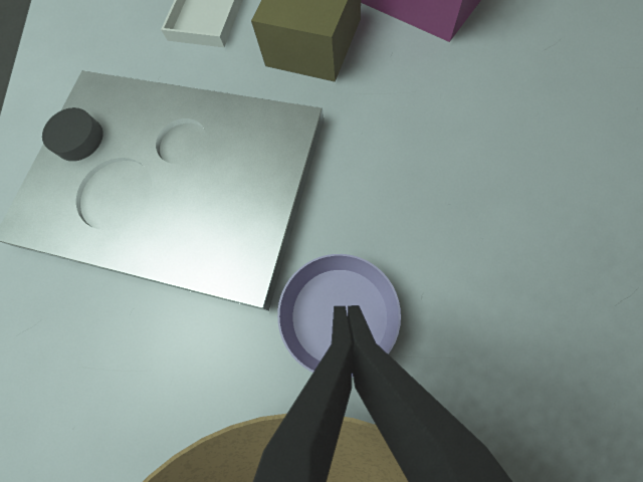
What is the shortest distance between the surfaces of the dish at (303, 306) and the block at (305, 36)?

~12.7 cm

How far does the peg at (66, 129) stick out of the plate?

~1.0 cm

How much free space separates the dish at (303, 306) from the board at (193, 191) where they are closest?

~0.9 cm

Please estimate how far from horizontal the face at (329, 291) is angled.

~0 deg

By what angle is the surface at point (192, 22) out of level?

~0 deg

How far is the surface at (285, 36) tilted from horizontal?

~90 deg

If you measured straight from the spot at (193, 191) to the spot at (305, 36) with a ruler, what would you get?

~11.6 cm

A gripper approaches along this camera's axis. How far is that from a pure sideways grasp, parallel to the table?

~72 deg

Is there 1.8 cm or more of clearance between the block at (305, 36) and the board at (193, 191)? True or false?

True

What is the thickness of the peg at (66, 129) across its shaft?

~3.3 cm

